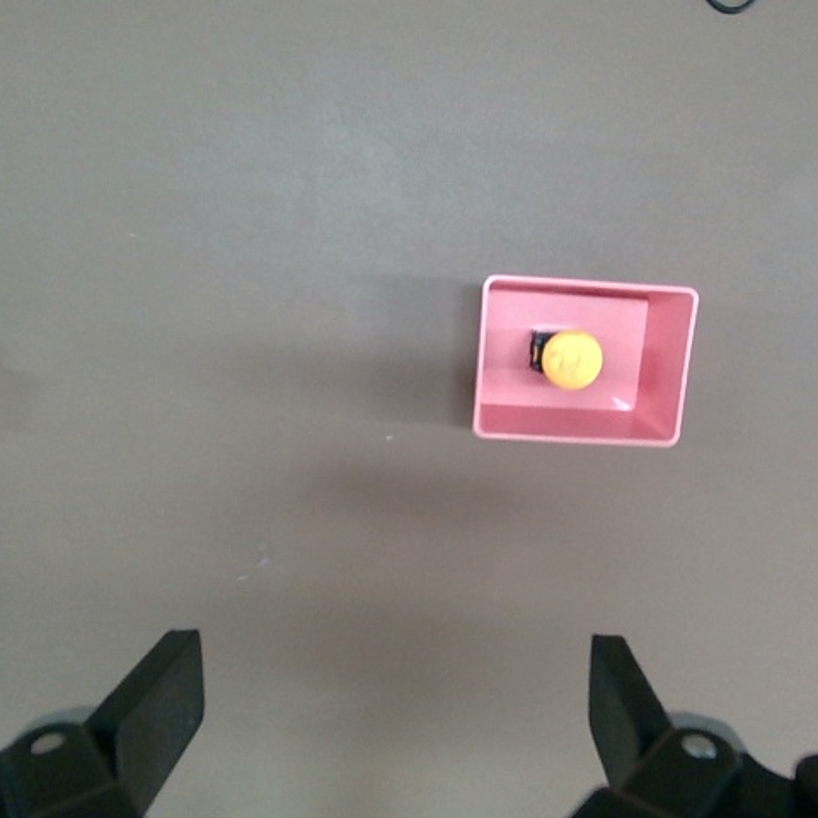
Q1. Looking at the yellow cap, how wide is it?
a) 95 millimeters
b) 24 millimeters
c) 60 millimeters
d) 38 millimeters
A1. d

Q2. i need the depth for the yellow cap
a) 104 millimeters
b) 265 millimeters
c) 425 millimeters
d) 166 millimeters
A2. c

